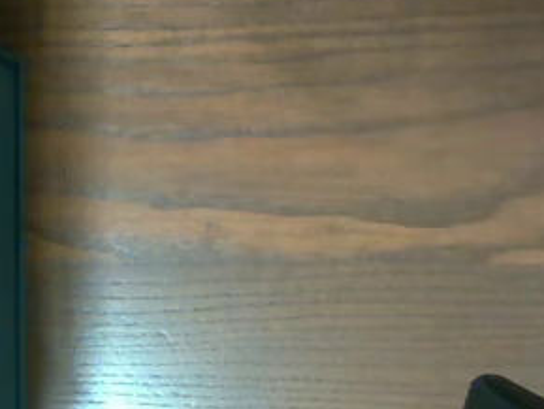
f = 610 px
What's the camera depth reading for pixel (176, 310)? 0.235 m.
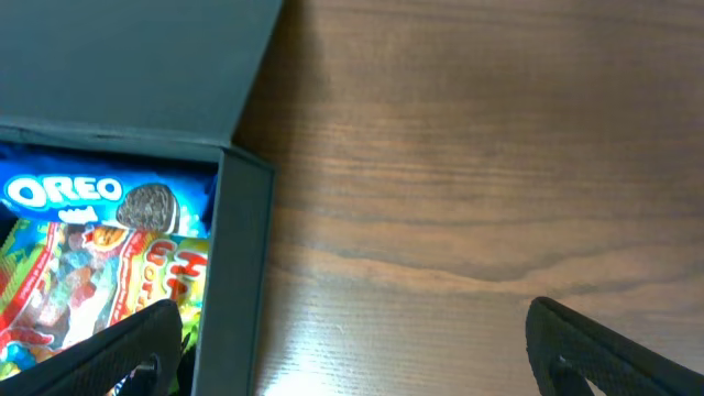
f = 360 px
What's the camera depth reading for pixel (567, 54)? 0.242 m.
